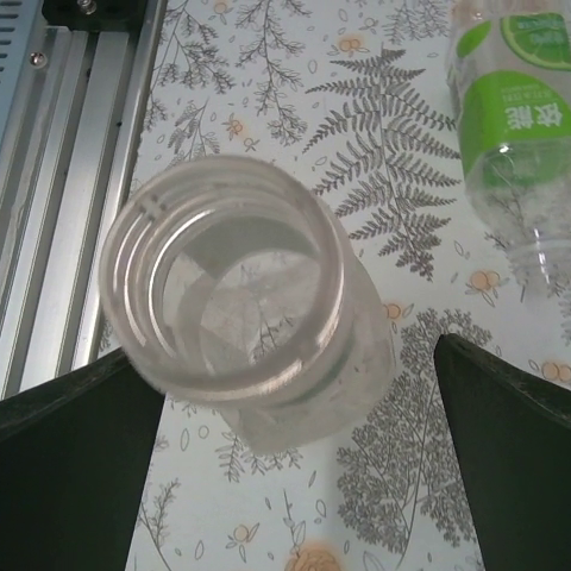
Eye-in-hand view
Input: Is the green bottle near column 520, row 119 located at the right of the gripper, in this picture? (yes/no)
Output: yes
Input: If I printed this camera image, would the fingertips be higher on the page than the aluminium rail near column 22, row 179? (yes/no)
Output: no
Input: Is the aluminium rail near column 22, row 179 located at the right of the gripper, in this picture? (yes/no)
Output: no
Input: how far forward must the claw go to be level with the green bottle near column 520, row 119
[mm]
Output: 128 mm
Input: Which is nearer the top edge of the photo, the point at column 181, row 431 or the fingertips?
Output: the fingertips
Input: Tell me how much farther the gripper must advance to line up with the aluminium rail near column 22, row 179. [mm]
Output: 166 mm
